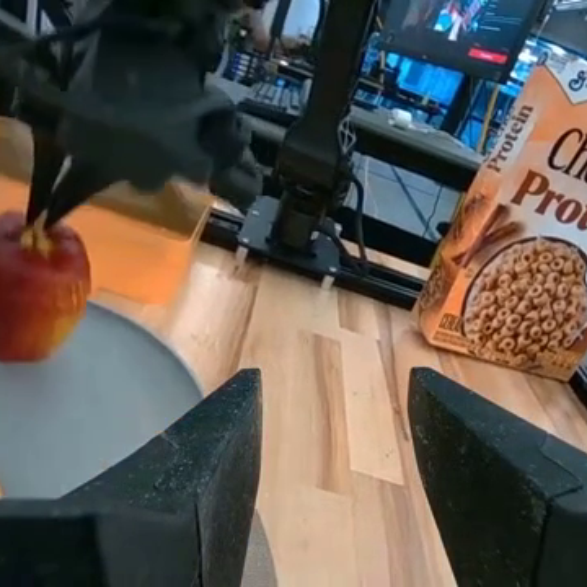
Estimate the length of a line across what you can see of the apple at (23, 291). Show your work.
Actual size ≈ 8.4 cm
Edge pixels: (23, 216), (23, 361)
Apparent size = 361 - 216 = 145 px
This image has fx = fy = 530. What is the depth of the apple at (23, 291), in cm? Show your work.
Depth = focal length × actual size / apparent size = 530 × 8.4 / 145 = 30.7 cm
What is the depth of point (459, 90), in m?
1.337
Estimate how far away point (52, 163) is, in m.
0.267
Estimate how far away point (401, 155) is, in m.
1.090
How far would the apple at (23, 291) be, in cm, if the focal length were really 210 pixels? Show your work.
Depth = focal length × actual size / apparent size = 210 × 8.4 / 145 = 12.2 cm
